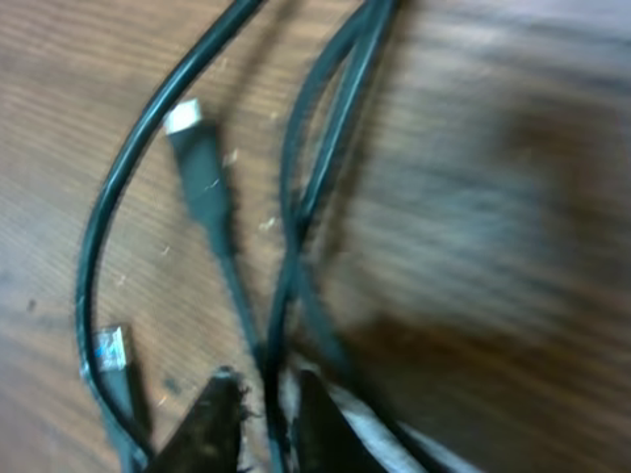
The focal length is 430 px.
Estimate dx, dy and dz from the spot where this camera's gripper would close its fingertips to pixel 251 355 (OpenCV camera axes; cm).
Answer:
(-0.8, -0.2, 2.2)

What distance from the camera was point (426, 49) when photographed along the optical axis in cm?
8.5

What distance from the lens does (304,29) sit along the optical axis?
0.314ft

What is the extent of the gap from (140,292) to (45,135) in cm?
7.1

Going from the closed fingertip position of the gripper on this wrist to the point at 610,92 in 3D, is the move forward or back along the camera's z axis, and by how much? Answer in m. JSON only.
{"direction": "back", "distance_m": 0.021}

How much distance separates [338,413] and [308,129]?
61 mm

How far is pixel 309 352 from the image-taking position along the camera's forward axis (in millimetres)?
108

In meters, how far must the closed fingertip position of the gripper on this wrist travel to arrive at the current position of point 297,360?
0.016

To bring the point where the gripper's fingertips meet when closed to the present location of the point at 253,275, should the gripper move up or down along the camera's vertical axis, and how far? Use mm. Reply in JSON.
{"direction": "up", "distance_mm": 24}

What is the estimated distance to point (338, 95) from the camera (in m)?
0.094

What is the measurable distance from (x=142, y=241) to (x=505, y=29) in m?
0.109

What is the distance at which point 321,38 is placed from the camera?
0.094 metres

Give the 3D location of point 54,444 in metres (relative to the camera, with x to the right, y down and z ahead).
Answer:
(-0.114, 0.091, 0.175)

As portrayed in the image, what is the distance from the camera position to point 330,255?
10.1cm

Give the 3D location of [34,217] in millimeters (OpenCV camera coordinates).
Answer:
(-111, -8, 158)

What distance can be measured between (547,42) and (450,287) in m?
0.047

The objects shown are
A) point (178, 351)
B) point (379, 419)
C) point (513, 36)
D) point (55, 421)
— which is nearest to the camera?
point (513, 36)

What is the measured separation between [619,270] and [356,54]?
63 millimetres

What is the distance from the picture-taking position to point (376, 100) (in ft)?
0.298

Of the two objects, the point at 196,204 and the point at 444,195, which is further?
the point at 196,204

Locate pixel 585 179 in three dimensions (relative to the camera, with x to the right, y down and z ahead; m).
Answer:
(0.046, -0.010, 0.077)

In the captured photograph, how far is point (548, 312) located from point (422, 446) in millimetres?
41

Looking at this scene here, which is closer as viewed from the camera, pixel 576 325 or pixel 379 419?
pixel 576 325

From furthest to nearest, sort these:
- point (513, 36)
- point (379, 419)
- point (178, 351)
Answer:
point (178, 351), point (379, 419), point (513, 36)

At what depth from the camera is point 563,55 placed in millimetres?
76

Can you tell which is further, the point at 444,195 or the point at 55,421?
the point at 55,421

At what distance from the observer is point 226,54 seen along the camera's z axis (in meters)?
0.106
